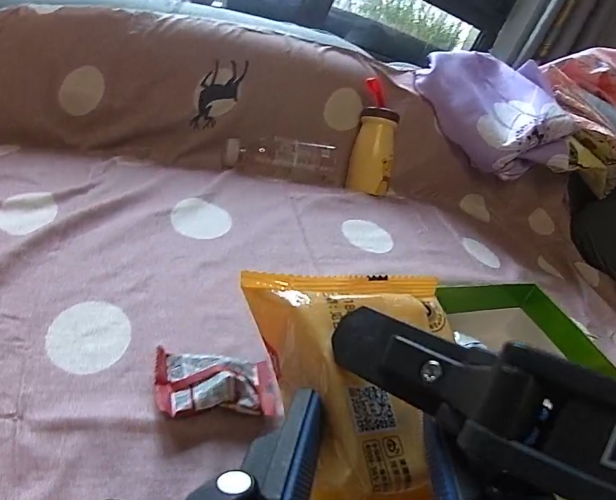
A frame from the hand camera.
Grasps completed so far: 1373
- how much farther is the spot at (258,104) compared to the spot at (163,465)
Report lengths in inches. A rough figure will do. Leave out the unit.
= 15
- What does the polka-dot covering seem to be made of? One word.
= Fabric
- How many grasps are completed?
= So far, 1373 grasps have been completed.
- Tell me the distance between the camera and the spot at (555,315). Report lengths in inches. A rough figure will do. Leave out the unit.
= 15
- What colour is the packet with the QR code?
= The packet is orange-yellow.
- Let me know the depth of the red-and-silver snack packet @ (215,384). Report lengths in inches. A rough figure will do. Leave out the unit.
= 10
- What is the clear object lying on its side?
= An empty plastic bottle
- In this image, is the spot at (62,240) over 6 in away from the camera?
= Yep.
